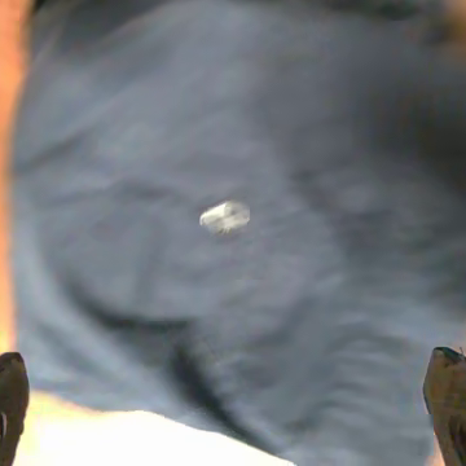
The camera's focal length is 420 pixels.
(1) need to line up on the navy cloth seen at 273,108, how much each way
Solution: 0.027 metres right and 0.037 metres up should do it.
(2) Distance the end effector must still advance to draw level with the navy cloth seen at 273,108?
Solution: About 0.169 metres.
